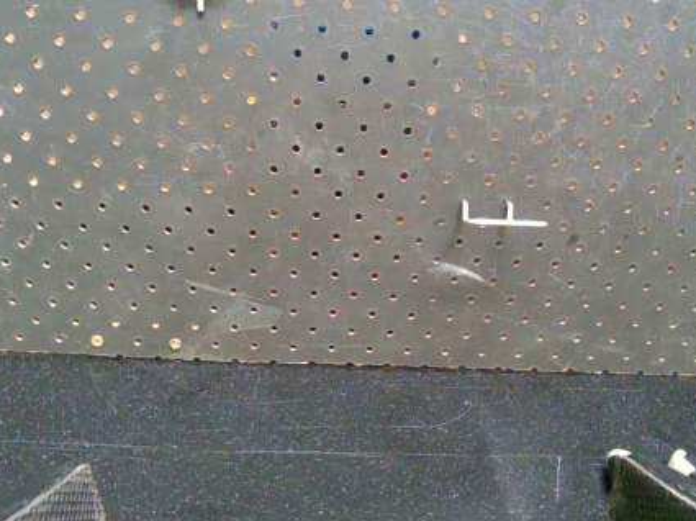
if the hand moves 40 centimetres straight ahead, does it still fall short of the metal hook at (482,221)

Nope.

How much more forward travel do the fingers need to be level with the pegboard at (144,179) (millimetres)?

236 millimetres from the fingertips.

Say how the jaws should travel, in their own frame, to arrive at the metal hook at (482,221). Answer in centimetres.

The TCP reaches the metal hook at (482,221) after a tool-frame translation of 6.9 centimetres right, 3.0 centimetres down and 24.3 centimetres forward.

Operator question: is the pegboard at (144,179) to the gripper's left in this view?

Yep.

